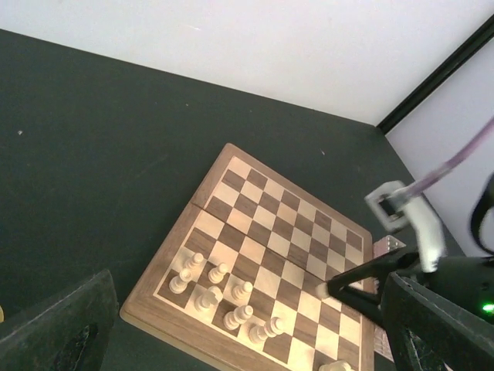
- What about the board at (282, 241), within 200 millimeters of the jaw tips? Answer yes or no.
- no
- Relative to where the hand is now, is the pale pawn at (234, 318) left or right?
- left
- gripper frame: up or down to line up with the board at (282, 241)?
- down
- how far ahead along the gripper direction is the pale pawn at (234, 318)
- around 13.5 centimeters
